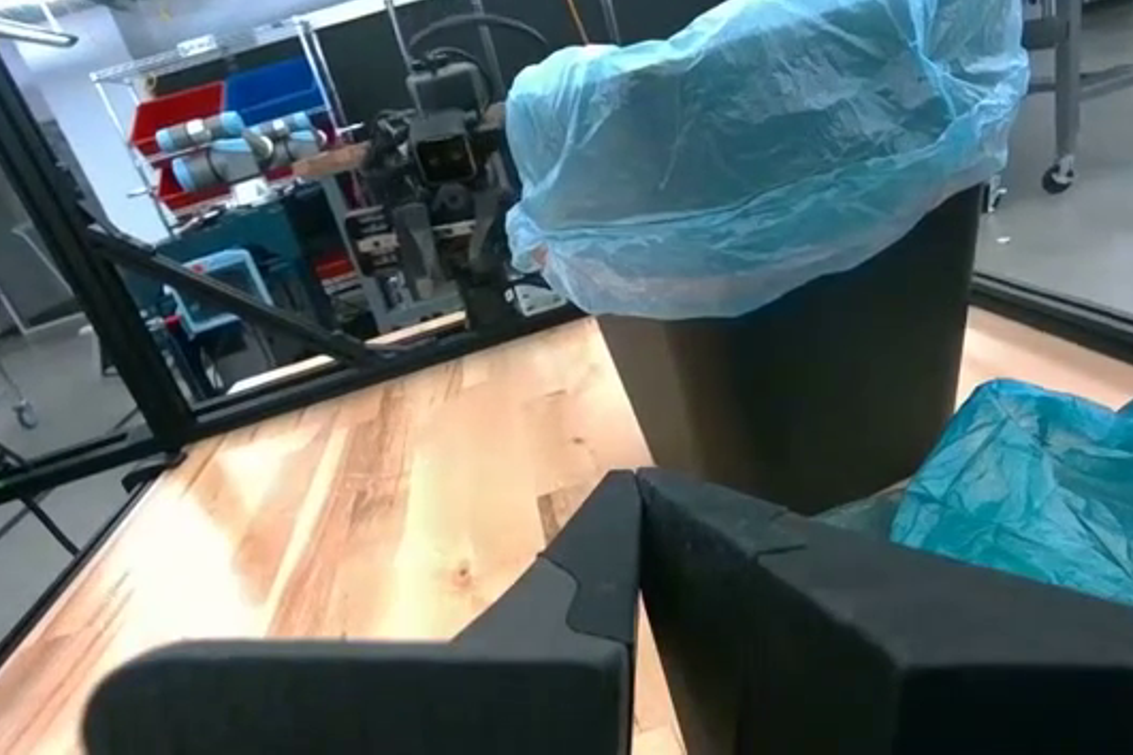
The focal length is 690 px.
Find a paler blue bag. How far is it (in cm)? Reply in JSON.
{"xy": [739, 150], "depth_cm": 25.7}
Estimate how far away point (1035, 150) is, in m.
3.325
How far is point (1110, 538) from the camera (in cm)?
19.0
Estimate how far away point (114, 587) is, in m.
0.500
